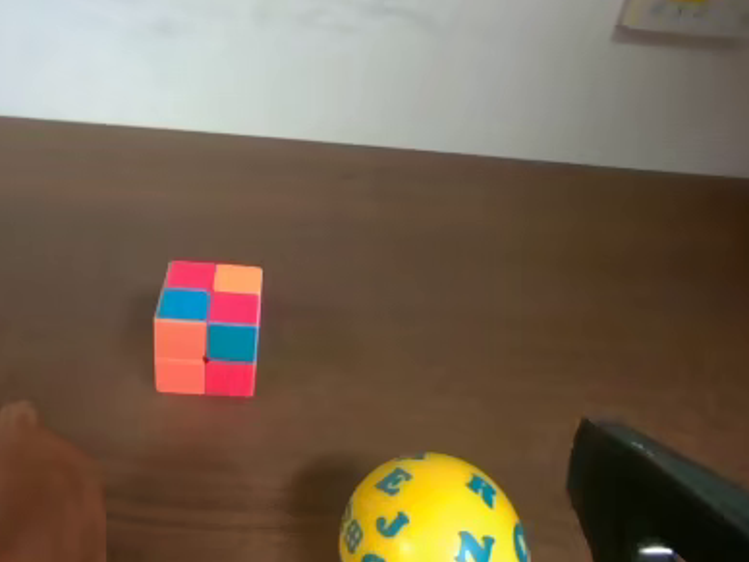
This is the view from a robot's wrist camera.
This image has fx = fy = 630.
- the brown plush left-right relation to gripper: left
- gap fingertips the colour cube (meters): 0.214
- forward gripper travel left to the brown plush (meters): 0.127
- alignment offset from the tool axis to the yellow letter ball (meters): right: 0.049; down: 0.105
